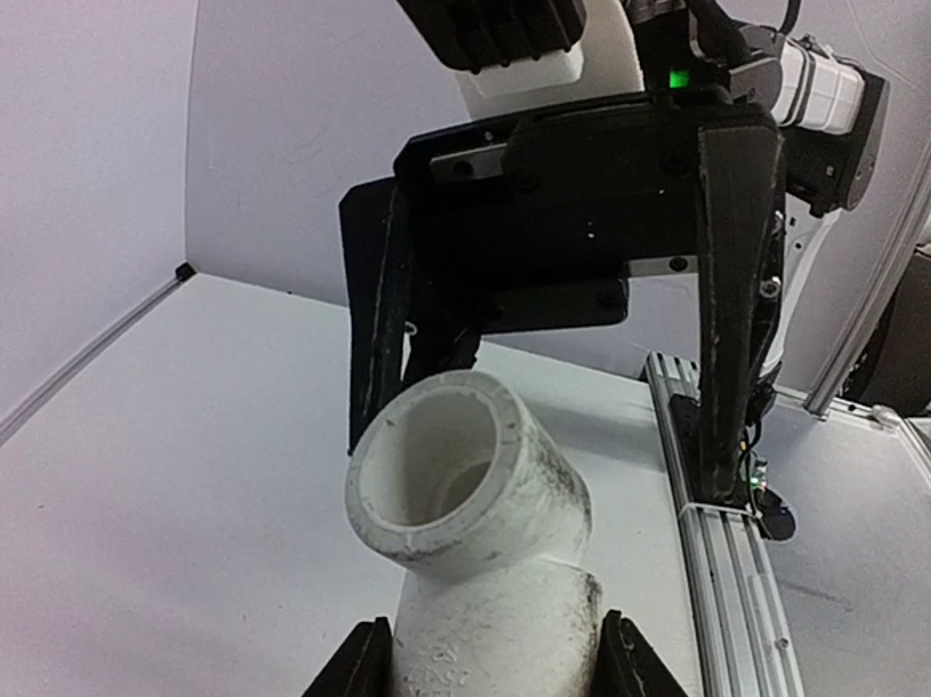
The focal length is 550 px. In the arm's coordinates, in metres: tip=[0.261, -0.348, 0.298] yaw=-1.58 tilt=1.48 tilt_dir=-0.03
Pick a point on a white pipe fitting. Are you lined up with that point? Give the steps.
White pipe fitting: at (467, 619)
Spot straight below the gripper: (500, 641)
Gap right in the image ≈ -0.009 m
Gap up in the image ≈ -0.008 m, ignoring height (the point only appears above the landing spot because of the viewpoint)
Image right, in the arm's axes = (cos(yaw), sin(yaw)) = (cos(-1.58), sin(-1.58)) = (-0.009, -1.000)
Image up, in the arm's axes = (-sin(yaw), cos(yaw)) = (1.000, -0.009)
Move = gap right * image right + gap up * image up = -0.009 * (-0.009, -1.000) + (-0.008) * (1.000, -0.009) = (-0.008, 0.009) m
Goal = tip + move = (0.261, -0.348) + (-0.008, 0.009) = (0.253, -0.339) m
Distance to move = sqrt((-0.008)^2 + 0.009^2) = 0.012 m
Lined up (within 0.02 m)? 0.012 < 0.02, so yes
